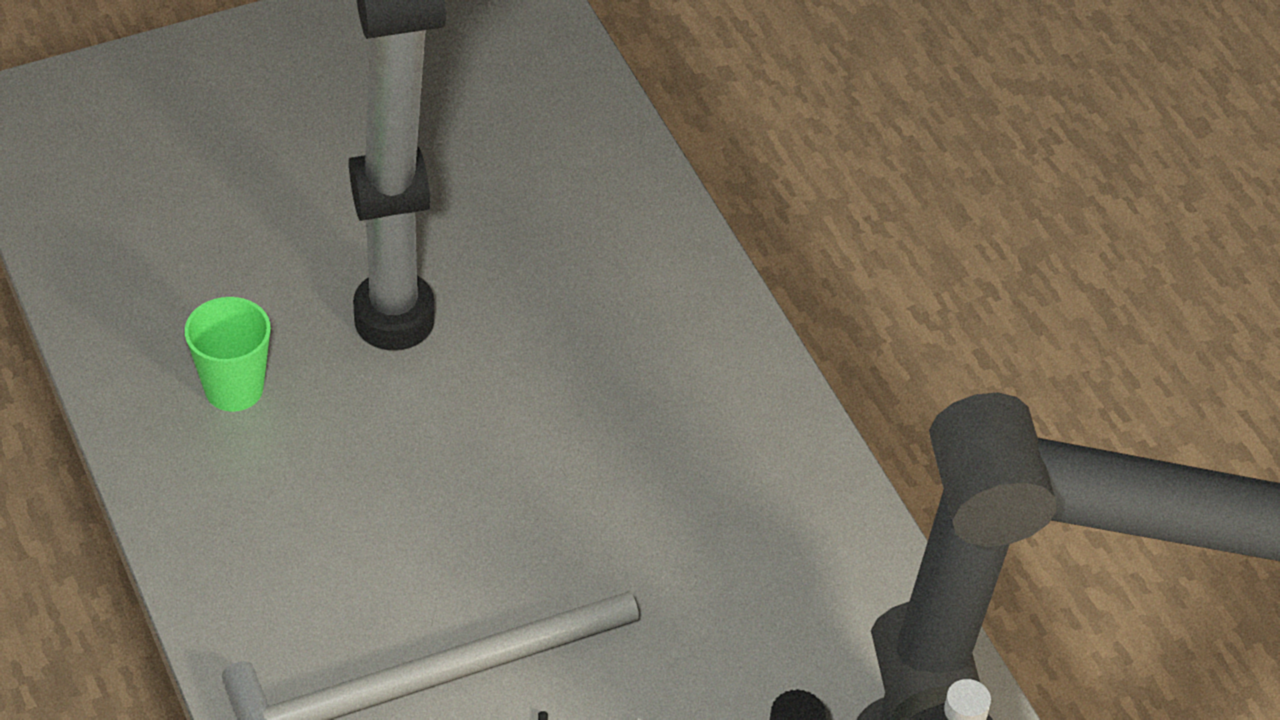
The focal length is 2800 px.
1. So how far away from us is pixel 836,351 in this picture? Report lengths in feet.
11.1
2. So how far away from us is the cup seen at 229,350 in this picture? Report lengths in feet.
8.1
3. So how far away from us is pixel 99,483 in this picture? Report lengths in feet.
7.9
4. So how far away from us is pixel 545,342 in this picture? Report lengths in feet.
8.3
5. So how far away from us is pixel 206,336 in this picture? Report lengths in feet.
8.0
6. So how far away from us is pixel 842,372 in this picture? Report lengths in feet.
11.1
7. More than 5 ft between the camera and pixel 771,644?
yes
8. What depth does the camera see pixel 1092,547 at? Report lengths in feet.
10.6
